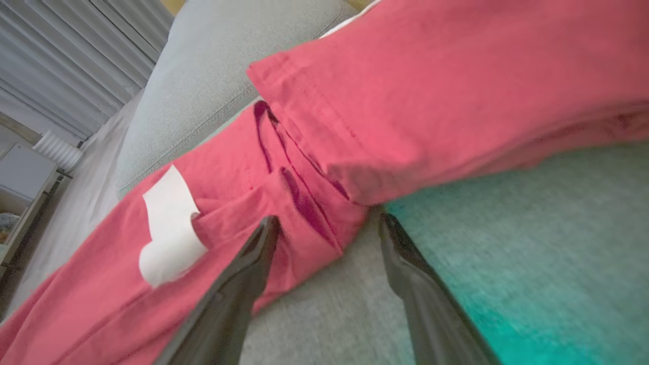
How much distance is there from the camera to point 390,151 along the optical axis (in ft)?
0.284

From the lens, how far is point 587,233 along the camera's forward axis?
2.78 inches

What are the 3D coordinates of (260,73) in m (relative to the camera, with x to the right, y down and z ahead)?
(-0.035, -0.070, 0.135)

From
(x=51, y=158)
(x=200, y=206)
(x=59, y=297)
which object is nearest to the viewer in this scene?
(x=200, y=206)

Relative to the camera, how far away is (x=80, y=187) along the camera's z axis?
1924 mm

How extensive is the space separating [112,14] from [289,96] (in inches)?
142.07

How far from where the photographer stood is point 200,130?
399mm

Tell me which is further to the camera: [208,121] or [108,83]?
[108,83]

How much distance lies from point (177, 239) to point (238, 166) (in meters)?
0.045

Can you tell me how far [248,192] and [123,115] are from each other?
3.324 meters

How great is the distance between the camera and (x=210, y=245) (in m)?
0.108

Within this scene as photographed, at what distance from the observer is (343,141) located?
9.6 centimetres

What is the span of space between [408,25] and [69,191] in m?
2.973

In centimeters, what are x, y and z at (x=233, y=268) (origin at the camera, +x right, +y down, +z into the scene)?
(-3.0, 2.2, 8.1)

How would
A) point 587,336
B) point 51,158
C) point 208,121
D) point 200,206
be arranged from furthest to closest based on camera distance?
point 51,158 → point 208,121 → point 200,206 → point 587,336

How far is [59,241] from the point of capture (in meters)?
1.526

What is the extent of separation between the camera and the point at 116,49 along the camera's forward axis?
8.403 ft

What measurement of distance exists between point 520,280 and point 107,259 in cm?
20.1

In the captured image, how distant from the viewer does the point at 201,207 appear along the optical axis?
0.389 ft

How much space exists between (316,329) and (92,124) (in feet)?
13.360

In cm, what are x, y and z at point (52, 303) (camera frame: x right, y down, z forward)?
(-16.6, 6.2, 14.3)

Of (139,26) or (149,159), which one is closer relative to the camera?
(149,159)
